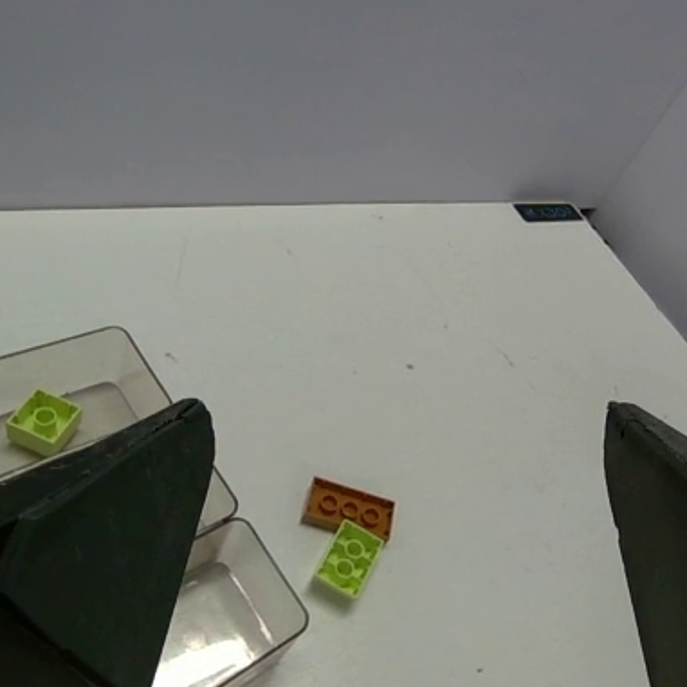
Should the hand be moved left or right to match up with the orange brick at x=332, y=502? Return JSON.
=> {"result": "left"}
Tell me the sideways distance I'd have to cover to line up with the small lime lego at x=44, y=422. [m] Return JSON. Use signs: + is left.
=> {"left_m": 0.248}
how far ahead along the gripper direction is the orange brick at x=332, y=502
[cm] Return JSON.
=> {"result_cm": 15.0}
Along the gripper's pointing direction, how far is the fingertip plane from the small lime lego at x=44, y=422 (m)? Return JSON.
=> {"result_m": 0.165}
